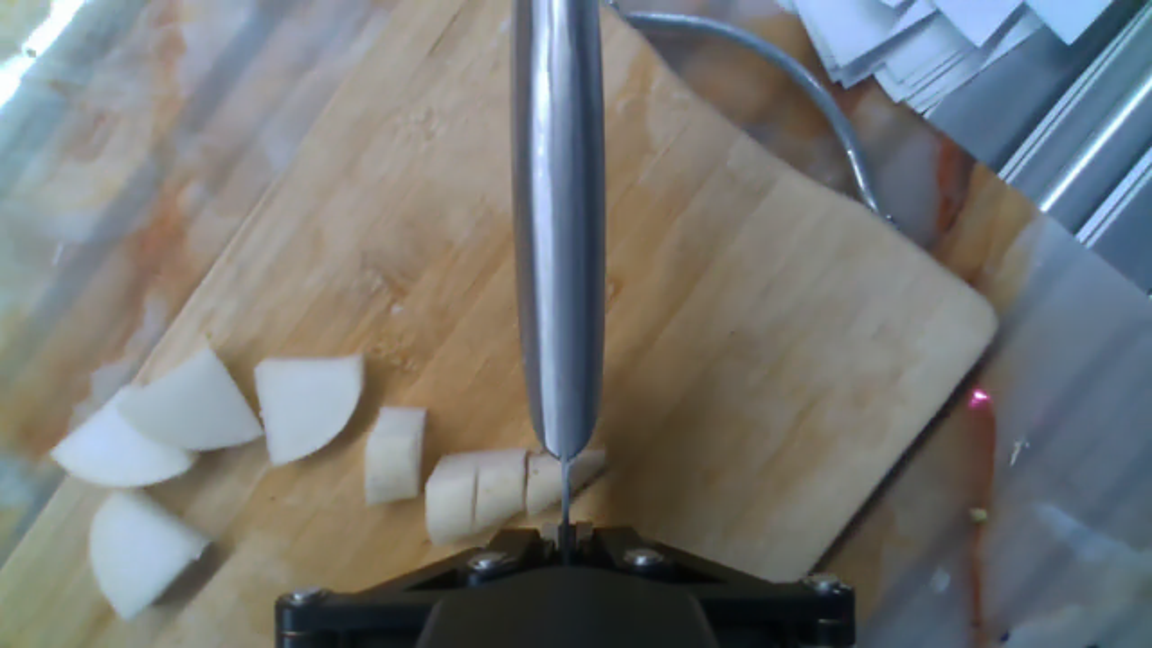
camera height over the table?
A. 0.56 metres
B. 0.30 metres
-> B
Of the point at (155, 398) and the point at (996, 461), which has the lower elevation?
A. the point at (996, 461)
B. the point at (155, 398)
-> A
